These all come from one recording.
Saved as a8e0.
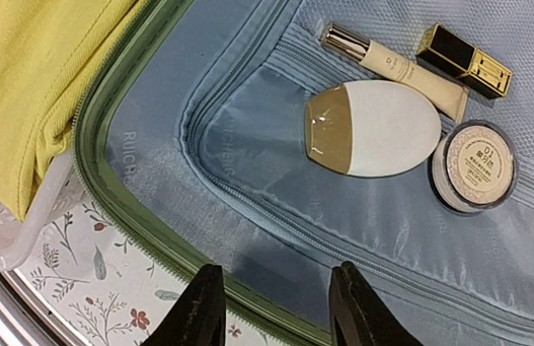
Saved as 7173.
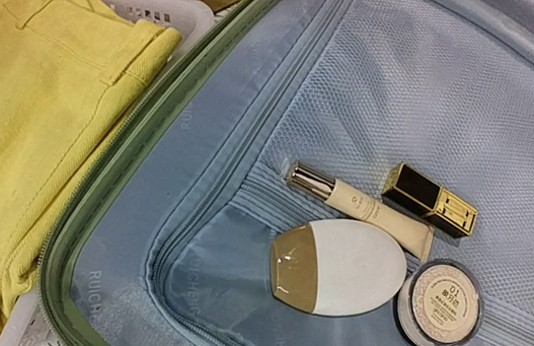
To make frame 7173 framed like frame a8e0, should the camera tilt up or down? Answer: down
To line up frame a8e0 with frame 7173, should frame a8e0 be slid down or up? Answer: down
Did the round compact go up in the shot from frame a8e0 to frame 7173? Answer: no
